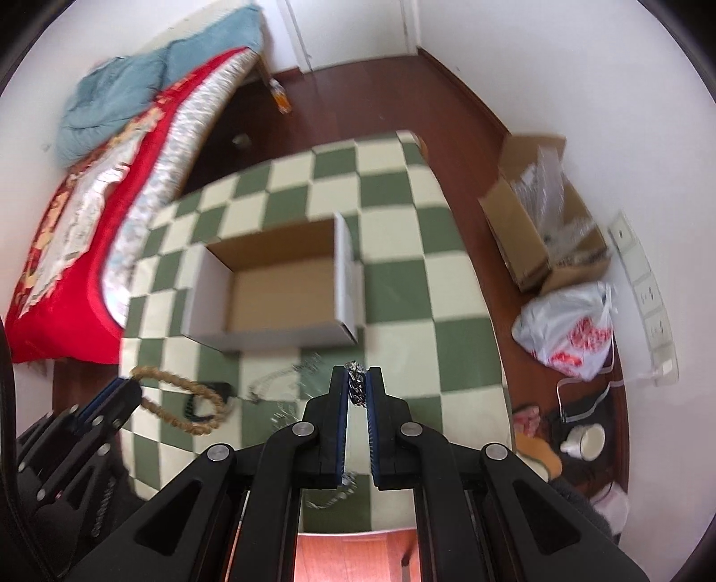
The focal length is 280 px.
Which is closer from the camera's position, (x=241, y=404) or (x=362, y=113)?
(x=241, y=404)

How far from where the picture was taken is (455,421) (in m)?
0.25

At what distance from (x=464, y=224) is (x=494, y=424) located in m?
0.76

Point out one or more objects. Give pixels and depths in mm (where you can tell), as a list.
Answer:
- open brown carton (542,237)
- cup (586,443)
- black watch (202,399)
- silver chain bracelet (357,390)
- white plastic bag (568,331): 515 mm

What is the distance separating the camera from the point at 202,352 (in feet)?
1.08

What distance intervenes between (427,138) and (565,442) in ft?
4.14

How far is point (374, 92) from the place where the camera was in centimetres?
128.1

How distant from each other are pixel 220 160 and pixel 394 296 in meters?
1.45

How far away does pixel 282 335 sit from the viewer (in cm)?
26.1

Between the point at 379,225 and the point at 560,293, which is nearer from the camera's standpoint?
the point at 379,225

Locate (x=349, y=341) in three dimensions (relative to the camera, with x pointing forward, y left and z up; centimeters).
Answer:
(29.2, 0.7, -3.9)

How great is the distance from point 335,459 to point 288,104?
5.902 feet

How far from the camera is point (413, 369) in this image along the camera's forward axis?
28.0 cm

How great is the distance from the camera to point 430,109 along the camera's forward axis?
1139 mm

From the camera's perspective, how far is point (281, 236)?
0.31 meters

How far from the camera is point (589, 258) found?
1.660 ft

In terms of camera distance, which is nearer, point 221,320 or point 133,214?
point 221,320

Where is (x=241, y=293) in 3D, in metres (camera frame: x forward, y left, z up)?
(0.348, 0.154, 0.014)
